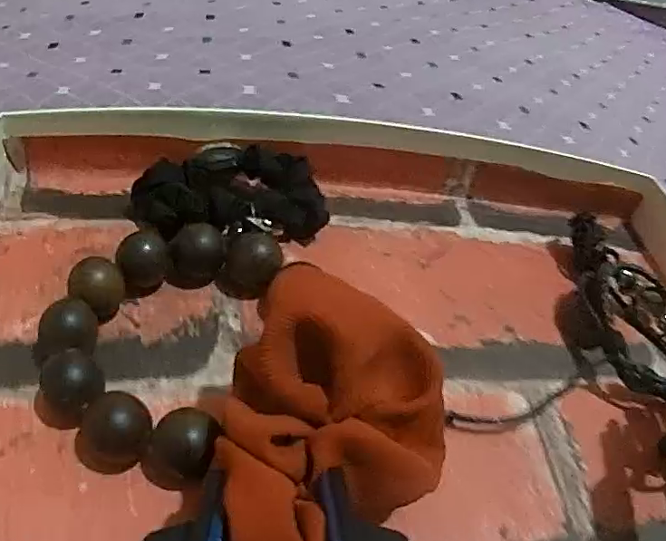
the spot at pixel (304, 452) depth from viewpoint (mm)	115
the spot at pixel (203, 308) depth from viewpoint (mm)	184
the spot at pixel (203, 70) depth from viewpoint (mm)	313
the spot at pixel (547, 293) depth from viewpoint (mm)	230
the spot at pixel (634, 101) depth from viewpoint (mm)	462
the spot at pixel (619, 81) depth from viewpoint (mm)	498
Distance (the spot at pixel (547, 293), the spot at pixel (619, 81)) (mm)	395
